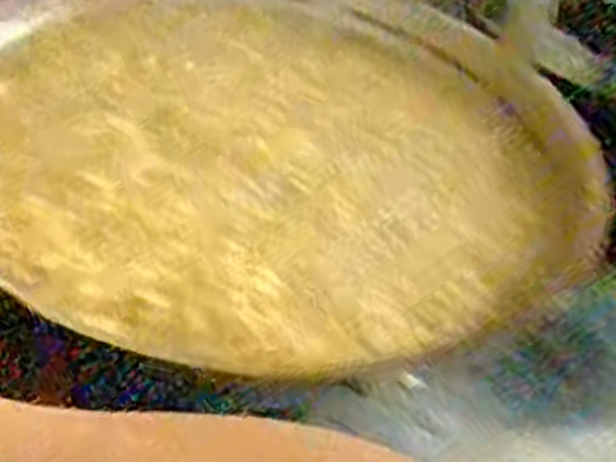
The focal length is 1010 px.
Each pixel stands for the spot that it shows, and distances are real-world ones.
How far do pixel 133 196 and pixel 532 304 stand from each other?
430mm

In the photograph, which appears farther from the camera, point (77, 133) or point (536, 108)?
point (536, 108)

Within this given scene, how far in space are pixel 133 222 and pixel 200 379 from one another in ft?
0.540

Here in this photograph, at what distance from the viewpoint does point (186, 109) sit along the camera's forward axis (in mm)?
751

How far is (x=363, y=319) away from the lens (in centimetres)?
63.1

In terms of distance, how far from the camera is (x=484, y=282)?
2.172 feet

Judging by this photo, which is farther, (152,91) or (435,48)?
(435,48)

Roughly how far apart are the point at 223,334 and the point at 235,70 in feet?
0.898

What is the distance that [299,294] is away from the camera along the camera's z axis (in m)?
0.635

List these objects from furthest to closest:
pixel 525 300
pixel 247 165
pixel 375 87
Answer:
pixel 525 300 > pixel 375 87 > pixel 247 165

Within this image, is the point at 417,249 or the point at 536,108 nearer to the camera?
the point at 417,249

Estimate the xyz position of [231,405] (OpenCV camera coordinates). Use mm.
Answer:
(-40, 91, 524)

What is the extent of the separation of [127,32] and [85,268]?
0.278 m

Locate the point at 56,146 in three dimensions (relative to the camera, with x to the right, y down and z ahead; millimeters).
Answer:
(-176, -60, 688)

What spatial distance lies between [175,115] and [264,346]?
22.7 cm

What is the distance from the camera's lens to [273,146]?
0.729 metres

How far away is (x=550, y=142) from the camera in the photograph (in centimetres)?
78.5

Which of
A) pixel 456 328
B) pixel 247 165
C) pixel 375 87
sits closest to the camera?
pixel 456 328

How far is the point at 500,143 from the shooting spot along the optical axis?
81.1cm

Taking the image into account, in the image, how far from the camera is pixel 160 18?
32.82 inches

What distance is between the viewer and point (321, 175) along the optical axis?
28.14 inches

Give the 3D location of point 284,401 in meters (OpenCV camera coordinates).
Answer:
(-0.013, 0.091, 0.536)

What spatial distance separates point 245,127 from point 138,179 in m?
0.100
